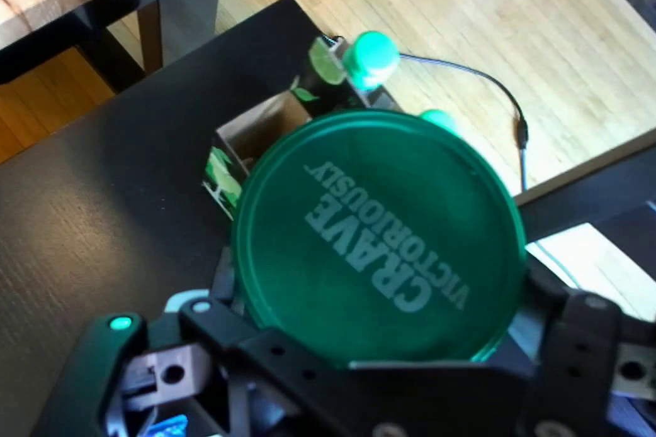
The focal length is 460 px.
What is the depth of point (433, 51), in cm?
148.7
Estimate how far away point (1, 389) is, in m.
0.314
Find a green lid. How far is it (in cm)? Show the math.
Position in the image: (378, 239)
Edge pixels: (232, 238), (522, 232)
Size in pixels = √((522 - 232)² + (238 - 232)²) = 290 px
True size ≈ 8.8 cm
Depth = focal length × true size / size in pixels = 460 × 8.8 / 290 = 14.0 cm
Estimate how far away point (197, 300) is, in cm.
12.1
